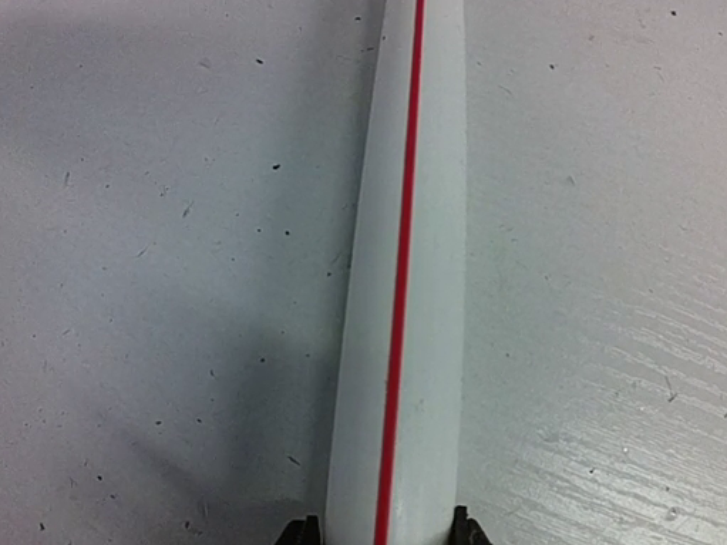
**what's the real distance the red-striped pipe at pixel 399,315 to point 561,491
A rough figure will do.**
I'd say 5 centimetres.

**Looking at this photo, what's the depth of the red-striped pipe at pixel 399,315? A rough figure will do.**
It's 10 centimetres away.

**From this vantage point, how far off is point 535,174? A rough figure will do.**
It's 13 centimetres away.

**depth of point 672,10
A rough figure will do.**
Somewhere near 15 centimetres.

